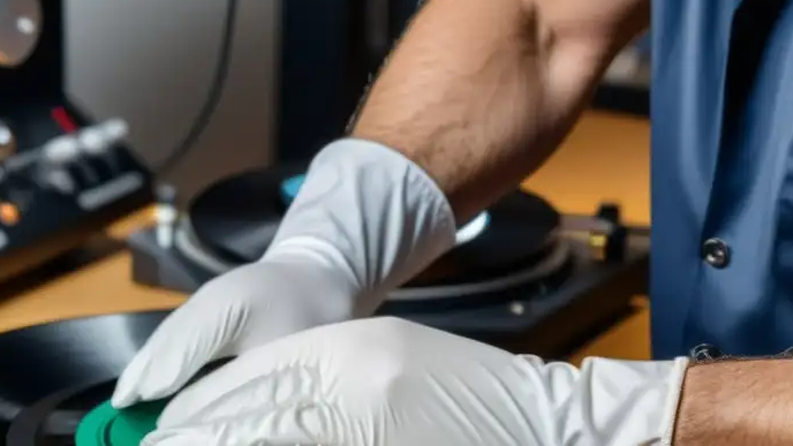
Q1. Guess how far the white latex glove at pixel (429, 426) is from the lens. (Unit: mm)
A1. About 944 millimeters

